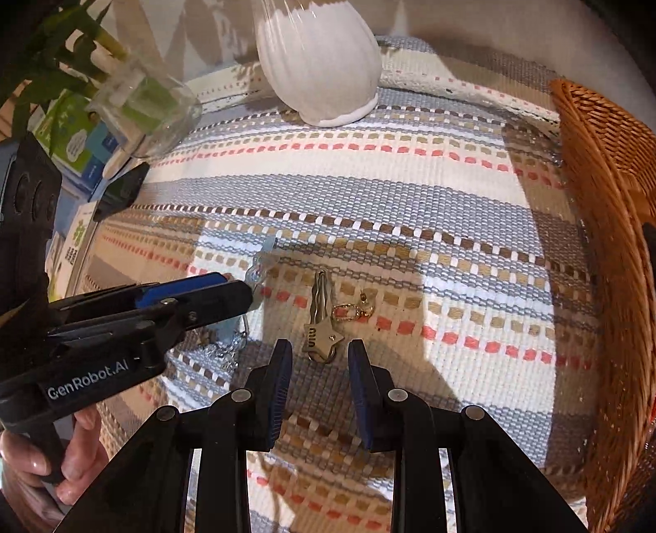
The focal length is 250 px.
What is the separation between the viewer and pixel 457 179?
149 mm

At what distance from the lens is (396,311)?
13.4cm

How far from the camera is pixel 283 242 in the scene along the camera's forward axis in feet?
0.56

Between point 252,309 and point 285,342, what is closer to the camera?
point 285,342

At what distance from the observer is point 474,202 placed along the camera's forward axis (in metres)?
0.14

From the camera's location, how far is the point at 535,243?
0.391 feet

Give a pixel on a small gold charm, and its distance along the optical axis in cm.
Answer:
(323, 324), 13.7 cm

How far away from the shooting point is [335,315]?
0.14 m

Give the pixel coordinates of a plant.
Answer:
(150, 110)

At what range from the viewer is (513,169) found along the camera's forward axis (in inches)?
5.46

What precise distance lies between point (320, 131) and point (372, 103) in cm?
5.2

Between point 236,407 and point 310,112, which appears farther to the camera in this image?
point 310,112

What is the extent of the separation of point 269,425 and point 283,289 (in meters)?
0.10

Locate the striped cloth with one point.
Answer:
(410, 196)

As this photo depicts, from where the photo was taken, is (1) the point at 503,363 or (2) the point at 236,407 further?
(1) the point at 503,363

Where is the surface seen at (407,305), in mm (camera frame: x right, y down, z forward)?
(43, 21, 133)

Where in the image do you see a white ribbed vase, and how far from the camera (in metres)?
[319,60], 0.128 metres

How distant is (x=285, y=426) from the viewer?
0.13 m

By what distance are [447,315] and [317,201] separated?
112mm

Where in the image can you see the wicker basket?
[608,229]

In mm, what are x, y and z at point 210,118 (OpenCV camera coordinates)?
(-158, -204, 279)

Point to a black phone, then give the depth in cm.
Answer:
(121, 192), 29.1 cm

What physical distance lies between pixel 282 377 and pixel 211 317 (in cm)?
4.8
